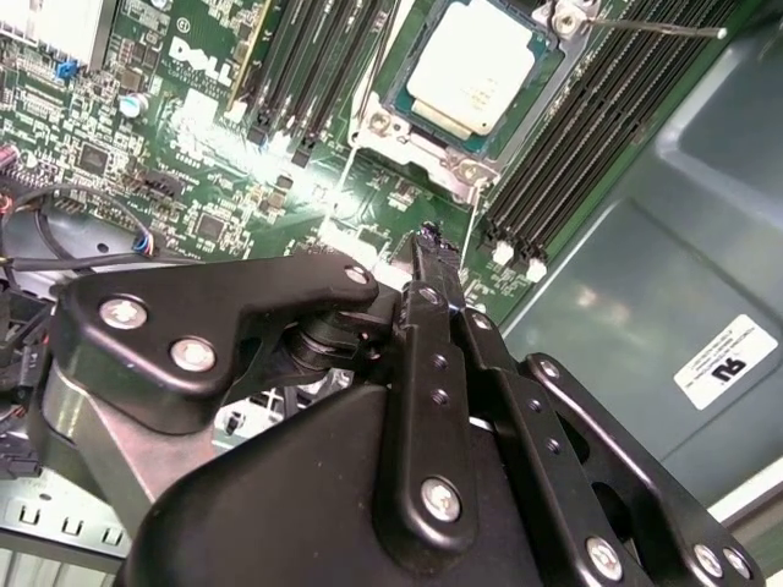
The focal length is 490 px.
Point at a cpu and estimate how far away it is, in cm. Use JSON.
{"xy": [471, 76], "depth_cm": 19.8}
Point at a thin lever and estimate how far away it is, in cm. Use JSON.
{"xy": [668, 28], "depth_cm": 15.1}
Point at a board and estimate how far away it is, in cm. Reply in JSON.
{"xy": [209, 160], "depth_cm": 22.2}
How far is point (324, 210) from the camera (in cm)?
23.7
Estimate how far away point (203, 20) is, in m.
0.192
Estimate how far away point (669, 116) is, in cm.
21.8
